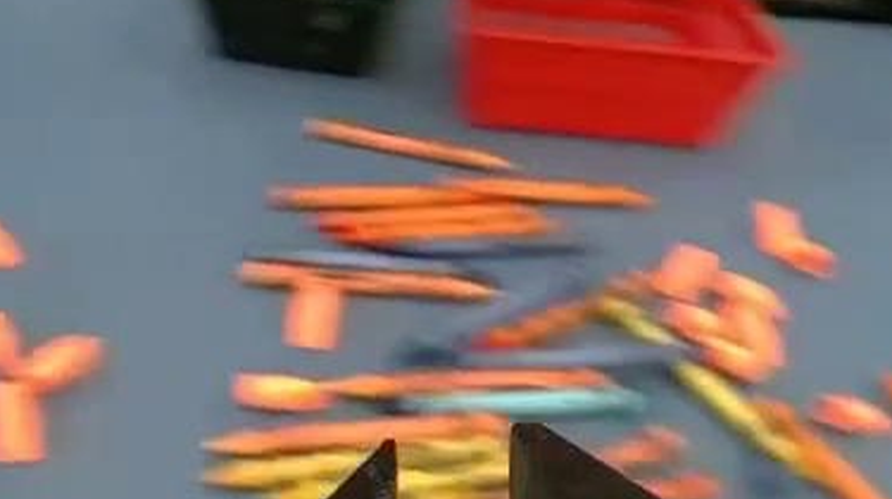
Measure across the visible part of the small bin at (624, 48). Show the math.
Real size ≈ 15.0 cm
Edge pixels: (460, 29), (784, 59)
Size in pixels = √((784 - 460)² + (59 - 29)²) = 325 px
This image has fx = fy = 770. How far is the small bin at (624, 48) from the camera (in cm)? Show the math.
Distance = focal length · real size / size in pixels = 770 · 15.0 / 325 = 35.5 cm
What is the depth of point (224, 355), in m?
0.270
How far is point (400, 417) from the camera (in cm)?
25.5
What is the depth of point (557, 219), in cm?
34.1
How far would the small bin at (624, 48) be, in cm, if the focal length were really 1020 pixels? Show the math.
Distance = focal length · real size / size in pixels = 1020 · 15.0 / 325 = 47.1 cm
